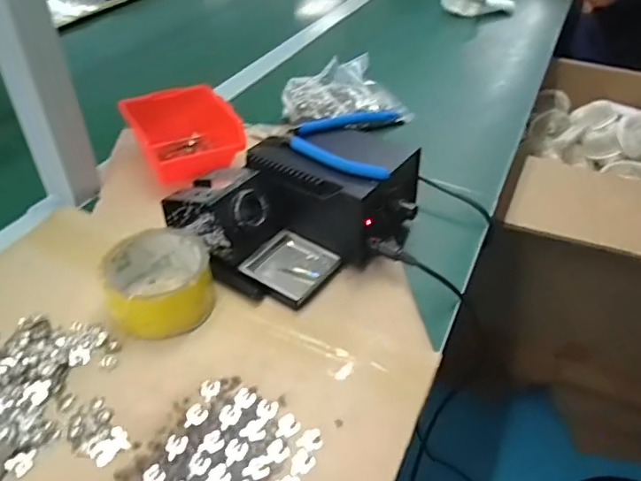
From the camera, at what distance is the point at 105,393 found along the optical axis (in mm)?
386

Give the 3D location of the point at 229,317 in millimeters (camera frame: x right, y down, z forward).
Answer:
(-78, 67, 446)

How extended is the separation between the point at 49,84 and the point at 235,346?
0.968 ft

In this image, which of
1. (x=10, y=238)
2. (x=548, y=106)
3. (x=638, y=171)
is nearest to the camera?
(x=10, y=238)

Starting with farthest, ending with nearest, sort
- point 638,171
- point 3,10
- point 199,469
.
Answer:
1. point 638,171
2. point 3,10
3. point 199,469

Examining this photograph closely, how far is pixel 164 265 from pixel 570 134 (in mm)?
1051

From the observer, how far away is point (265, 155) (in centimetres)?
49.7

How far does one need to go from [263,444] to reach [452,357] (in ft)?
2.970

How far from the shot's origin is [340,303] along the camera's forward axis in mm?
471

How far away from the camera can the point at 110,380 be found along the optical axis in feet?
1.293

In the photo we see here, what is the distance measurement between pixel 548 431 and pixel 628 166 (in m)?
0.612

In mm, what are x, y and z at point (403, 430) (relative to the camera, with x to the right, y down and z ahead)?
(60, 137, 374)

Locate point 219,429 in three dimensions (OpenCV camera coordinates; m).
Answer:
(-0.072, 0.135, 0.369)

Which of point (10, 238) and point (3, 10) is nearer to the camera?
point (3, 10)

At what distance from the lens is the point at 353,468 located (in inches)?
13.85

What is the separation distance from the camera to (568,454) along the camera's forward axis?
1.156 meters

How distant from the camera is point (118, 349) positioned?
0.416m

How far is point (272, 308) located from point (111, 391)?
0.143 m

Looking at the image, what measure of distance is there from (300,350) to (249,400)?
0.062 meters

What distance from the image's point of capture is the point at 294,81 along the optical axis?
0.734 m

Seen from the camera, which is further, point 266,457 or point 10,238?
point 10,238

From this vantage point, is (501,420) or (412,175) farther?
(501,420)

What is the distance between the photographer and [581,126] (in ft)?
3.828
